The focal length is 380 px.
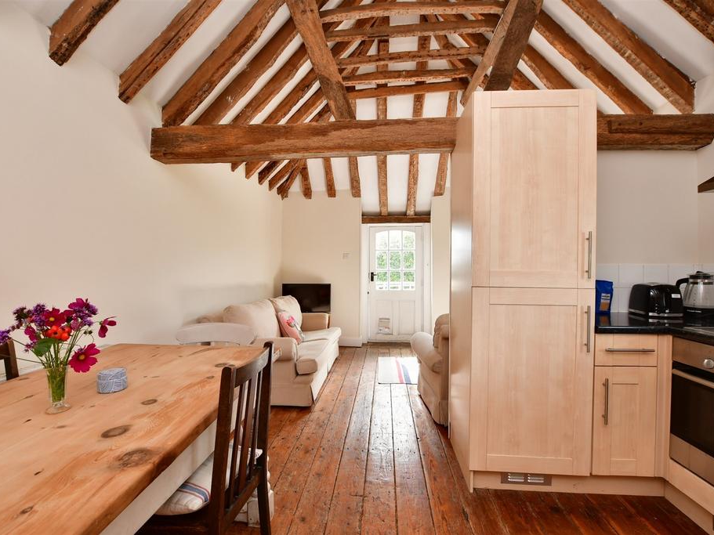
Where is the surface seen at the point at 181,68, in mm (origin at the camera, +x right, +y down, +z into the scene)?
(-1277, -1446, 2704)

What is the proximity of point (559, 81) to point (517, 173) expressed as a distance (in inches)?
75.4

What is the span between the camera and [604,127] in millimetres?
2702

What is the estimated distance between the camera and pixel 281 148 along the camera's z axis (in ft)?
9.38

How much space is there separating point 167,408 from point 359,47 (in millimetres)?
4018

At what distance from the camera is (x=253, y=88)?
3.40m

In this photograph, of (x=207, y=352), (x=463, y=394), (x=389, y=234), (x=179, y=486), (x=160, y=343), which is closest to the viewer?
(x=179, y=486)

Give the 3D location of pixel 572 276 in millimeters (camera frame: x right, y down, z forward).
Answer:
(1143, 45, 2040)

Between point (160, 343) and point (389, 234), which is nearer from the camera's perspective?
point (160, 343)

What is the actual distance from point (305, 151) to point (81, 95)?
4.64ft

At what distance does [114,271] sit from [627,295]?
3.48 m

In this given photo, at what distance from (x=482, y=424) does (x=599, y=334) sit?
0.79m

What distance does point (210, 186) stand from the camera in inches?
149

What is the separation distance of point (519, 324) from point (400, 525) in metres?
1.17

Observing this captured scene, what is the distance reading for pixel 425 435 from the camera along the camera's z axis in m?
2.82

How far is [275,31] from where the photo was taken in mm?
2976

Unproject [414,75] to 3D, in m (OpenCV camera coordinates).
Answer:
(0.61, -2.02, 3.99)

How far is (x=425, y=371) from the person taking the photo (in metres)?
3.41

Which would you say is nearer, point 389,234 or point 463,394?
point 463,394

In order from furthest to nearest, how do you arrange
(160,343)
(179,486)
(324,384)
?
(324,384) > (160,343) > (179,486)

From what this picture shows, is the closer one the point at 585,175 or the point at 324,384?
the point at 585,175

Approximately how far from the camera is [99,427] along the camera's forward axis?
99 centimetres

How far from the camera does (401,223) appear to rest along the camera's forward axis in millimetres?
6442
